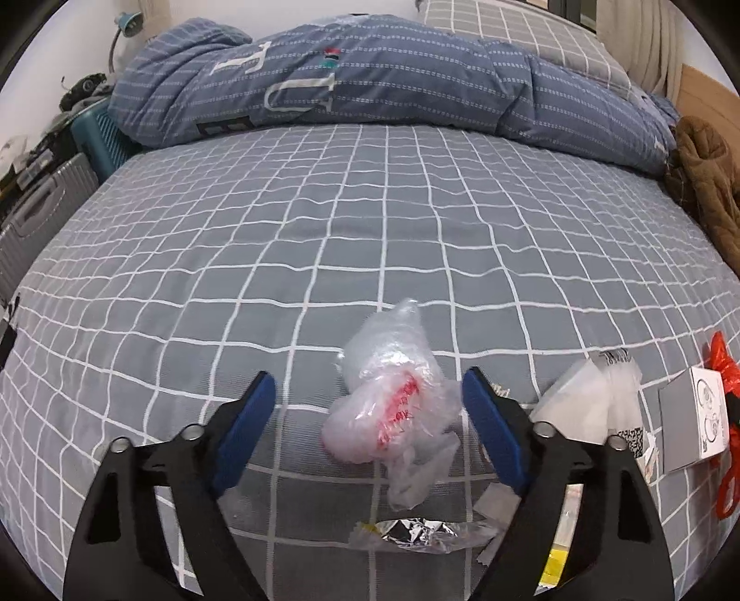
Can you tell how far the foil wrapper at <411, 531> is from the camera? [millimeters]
~100 mm.
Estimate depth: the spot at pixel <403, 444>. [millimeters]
~89 mm.
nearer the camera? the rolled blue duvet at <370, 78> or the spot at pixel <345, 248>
The spot at pixel <345, 248>.
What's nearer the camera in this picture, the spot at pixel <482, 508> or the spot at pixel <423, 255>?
The spot at pixel <482, 508>.
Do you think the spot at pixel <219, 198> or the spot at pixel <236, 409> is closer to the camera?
The spot at pixel <236, 409>.
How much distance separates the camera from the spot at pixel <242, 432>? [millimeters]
~78 mm.
